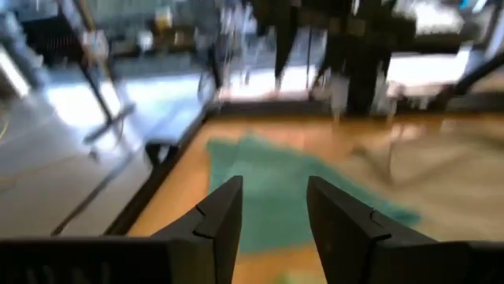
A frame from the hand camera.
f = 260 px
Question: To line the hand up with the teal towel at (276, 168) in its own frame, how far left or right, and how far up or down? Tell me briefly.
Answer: It's 2.6 centimetres to the right and 13.5 centimetres down.

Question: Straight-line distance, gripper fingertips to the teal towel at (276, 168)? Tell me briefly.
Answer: The teal towel sits 33.8 centimetres from the gripper's fingertips.

